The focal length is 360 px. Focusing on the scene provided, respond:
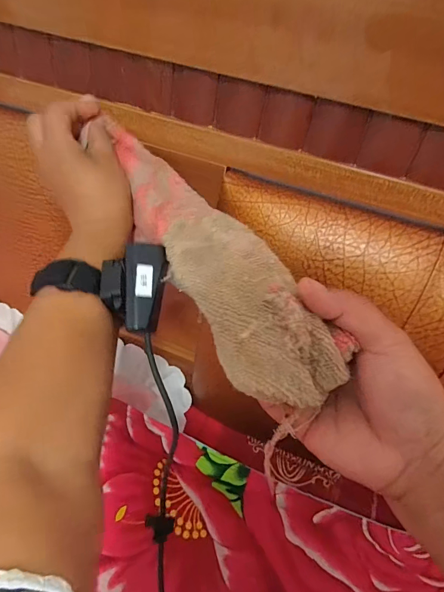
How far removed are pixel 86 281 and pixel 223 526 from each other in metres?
0.300

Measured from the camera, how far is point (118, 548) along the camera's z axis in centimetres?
37.0

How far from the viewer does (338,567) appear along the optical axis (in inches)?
15.13

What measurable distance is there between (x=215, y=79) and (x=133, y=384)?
1.360 ft

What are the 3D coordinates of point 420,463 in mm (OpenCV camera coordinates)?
(97, 82, 176)

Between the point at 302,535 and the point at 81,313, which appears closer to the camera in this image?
the point at 81,313

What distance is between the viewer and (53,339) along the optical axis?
0.778ft

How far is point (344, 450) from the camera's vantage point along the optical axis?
0.197 m

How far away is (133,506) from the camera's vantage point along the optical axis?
1.275 feet

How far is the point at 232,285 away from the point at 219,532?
30.6cm

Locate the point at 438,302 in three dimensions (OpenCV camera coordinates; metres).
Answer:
(0.183, 0.005, 0.304)

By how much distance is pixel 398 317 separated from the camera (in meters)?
0.317

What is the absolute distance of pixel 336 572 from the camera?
0.374m

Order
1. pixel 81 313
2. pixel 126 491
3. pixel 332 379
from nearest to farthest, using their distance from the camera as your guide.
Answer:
pixel 332 379 → pixel 81 313 → pixel 126 491

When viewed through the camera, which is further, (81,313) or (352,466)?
(81,313)

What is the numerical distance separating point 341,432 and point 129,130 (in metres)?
0.314

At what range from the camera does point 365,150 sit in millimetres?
305

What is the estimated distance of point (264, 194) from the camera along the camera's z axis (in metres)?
0.327

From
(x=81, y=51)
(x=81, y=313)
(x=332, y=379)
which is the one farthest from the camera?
(x=81, y=51)

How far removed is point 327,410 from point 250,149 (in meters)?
0.230

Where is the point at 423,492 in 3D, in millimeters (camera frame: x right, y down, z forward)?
(99, 96, 177)

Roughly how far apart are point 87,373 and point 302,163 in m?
0.242

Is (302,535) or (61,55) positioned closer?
(61,55)
